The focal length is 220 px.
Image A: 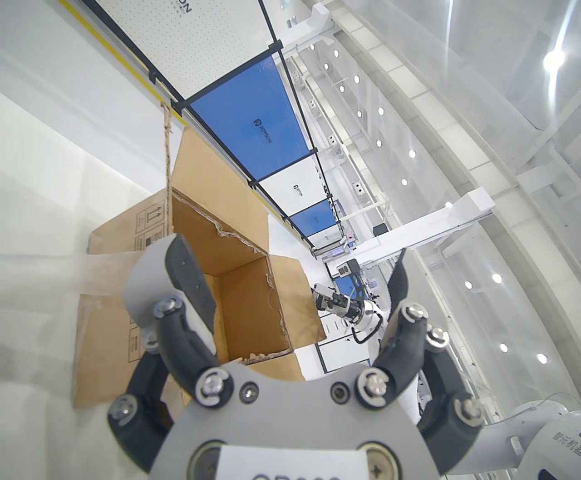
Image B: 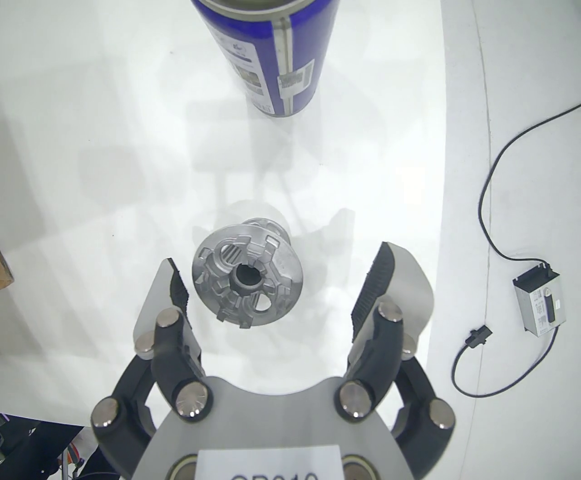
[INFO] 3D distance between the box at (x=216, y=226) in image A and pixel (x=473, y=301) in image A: 7.1 meters
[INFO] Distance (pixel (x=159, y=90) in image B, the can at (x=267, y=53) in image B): 0.1 meters
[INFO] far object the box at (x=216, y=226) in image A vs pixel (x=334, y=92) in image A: Pixel (x=334, y=92) in image A
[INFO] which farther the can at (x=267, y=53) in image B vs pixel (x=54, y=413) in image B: Pixel (x=54, y=413) in image B
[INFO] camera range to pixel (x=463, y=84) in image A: 4.4 meters
